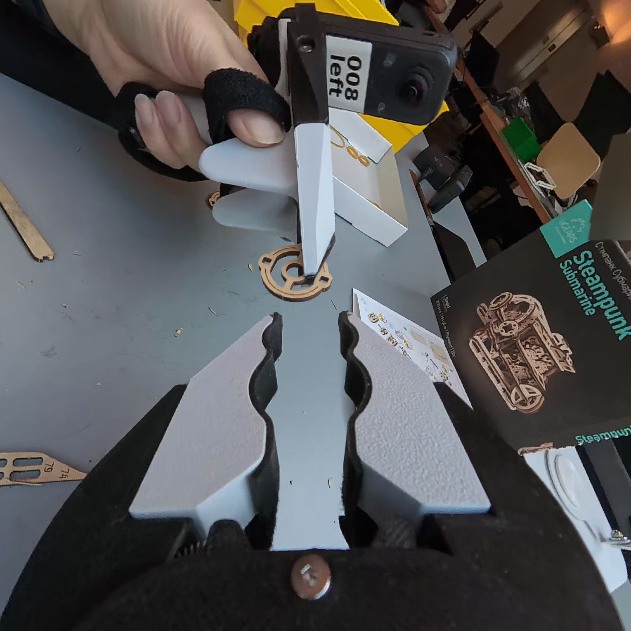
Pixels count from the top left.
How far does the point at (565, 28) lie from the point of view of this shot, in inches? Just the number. 185.2
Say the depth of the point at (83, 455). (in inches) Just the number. 5.6
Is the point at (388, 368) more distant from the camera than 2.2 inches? Yes.
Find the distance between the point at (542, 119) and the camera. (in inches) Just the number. 114.2
